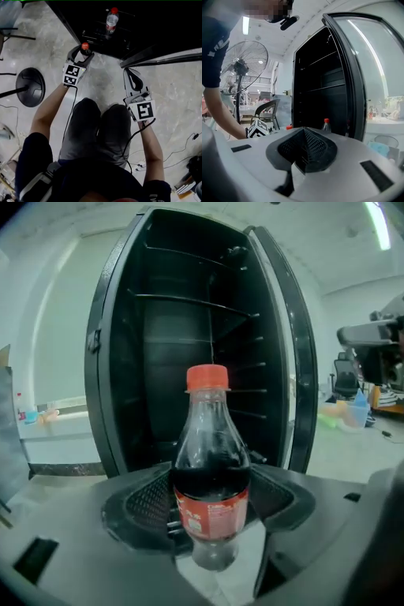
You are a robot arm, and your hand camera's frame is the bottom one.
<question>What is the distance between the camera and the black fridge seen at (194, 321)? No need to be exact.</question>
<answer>I'd say 449 mm.</answer>
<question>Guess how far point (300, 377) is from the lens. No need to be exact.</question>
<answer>Close to 205 mm.</answer>
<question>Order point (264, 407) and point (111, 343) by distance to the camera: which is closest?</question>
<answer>That's point (111, 343).</answer>
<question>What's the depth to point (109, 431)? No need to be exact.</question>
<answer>I'd say 131 mm.</answer>
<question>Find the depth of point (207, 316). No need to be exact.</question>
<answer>It's about 458 mm away.</answer>
